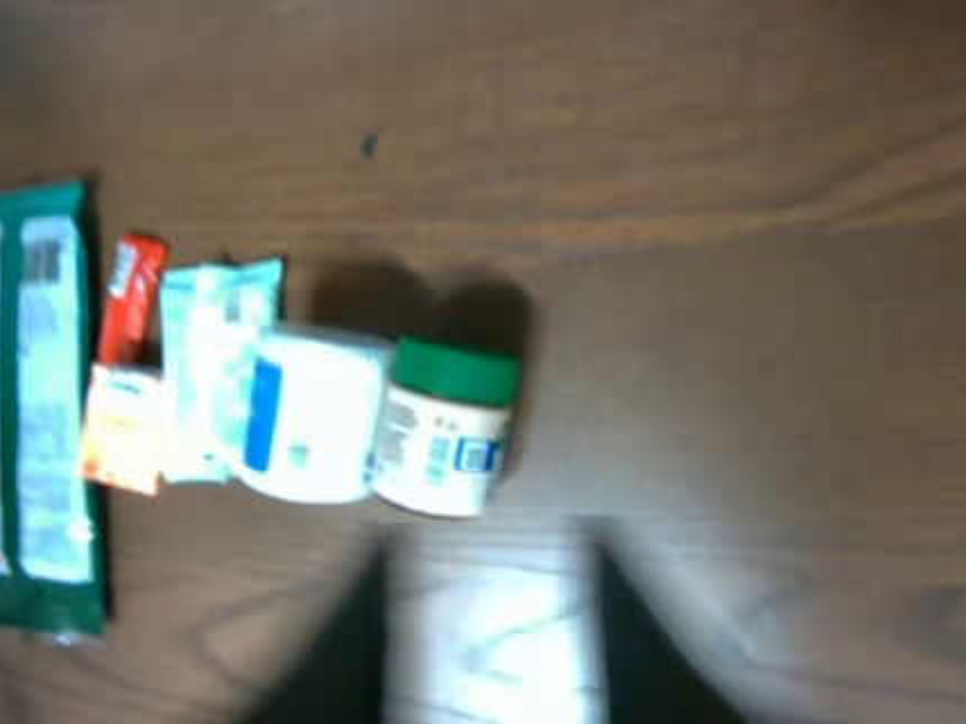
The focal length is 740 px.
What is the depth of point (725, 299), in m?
0.391
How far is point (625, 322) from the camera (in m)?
0.405
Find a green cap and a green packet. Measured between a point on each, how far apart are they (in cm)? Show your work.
Green cap: pixel (458, 374), depth: about 36.3 cm
Green packet: pixel (26, 535), depth: about 48.7 cm
Offset in the image plane: about 31.6 cm
Depth offset = 48.7 - 36.3 = 12.4 cm
Total distance = sqrt(offset in the image plane^2 + depth offset^2) = sqrt(31.6^2 + 12.4^2) = 33.9 cm
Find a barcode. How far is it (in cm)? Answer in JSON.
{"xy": [41, 252], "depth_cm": 49.1}
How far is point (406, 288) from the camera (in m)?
0.440
